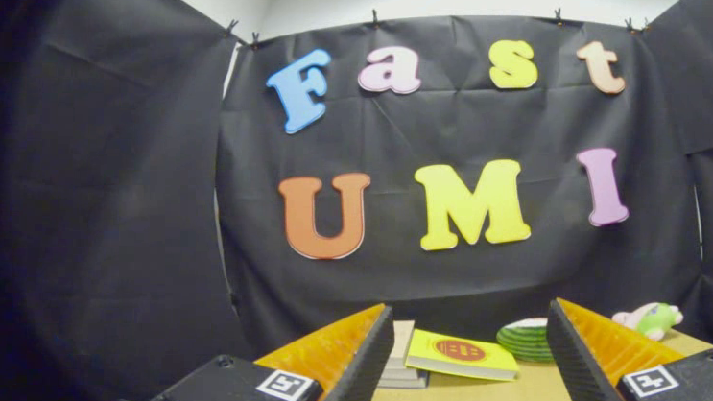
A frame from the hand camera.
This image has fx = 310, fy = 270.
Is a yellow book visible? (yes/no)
Yes.
